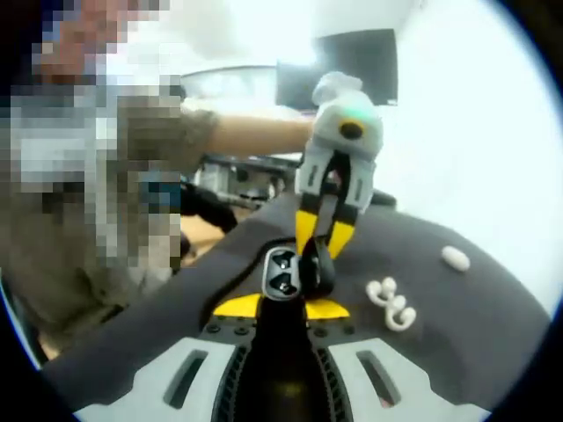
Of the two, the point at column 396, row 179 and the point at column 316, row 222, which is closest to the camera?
The point at column 316, row 222 is the nearer one.
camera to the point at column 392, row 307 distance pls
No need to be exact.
It's roughly 111 millimetres from the lens.
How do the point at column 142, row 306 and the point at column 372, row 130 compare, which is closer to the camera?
It's the point at column 142, row 306.
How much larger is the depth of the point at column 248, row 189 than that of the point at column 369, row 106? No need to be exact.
by 1914 millimetres
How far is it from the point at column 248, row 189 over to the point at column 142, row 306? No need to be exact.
About 2012 millimetres, straight-line.
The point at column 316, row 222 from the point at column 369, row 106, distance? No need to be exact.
The distance is about 127 millimetres.
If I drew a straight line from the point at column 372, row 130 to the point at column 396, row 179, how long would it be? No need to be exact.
The distance is about 1373 millimetres.
